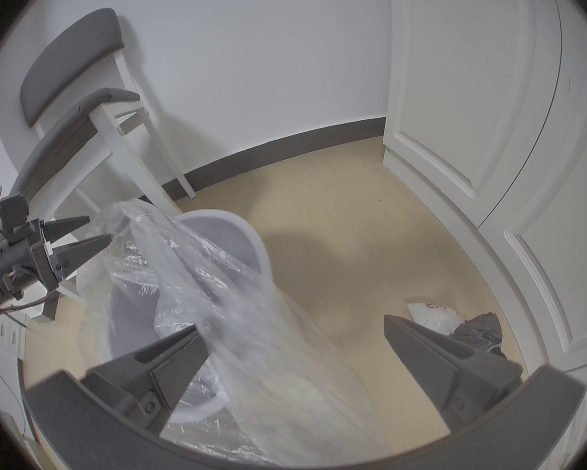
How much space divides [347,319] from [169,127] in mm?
761

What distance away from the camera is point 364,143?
0.682m

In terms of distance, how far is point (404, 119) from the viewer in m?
0.376

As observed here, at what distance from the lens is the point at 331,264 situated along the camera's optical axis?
39.8 cm

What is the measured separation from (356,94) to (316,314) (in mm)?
759

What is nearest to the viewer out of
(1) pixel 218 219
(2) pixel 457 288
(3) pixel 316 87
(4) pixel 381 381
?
(1) pixel 218 219

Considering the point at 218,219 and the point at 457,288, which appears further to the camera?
the point at 457,288

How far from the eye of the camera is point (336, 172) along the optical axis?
0.589m

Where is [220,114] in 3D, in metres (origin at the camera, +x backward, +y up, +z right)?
(-0.493, 0.400, -0.249)

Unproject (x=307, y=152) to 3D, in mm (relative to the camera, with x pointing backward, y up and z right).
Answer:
(-691, 345, 57)

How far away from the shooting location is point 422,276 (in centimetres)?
33.5

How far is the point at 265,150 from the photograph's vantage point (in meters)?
0.640

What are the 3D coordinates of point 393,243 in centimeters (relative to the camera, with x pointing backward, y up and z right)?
(-39.7, -2.1, 24.8)

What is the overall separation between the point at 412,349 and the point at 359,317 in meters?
0.291

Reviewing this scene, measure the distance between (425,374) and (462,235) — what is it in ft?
1.535

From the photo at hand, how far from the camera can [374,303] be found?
0.328 metres

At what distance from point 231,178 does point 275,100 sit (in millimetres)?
341

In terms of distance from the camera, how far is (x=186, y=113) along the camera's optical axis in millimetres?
449

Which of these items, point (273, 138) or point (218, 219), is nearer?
point (218, 219)

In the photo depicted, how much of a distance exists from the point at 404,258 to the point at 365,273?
0.348 ft

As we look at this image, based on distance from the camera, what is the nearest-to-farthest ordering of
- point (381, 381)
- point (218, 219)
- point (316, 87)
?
point (218, 219) < point (381, 381) < point (316, 87)

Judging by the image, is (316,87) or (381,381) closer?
(381,381)

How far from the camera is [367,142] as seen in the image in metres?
0.686
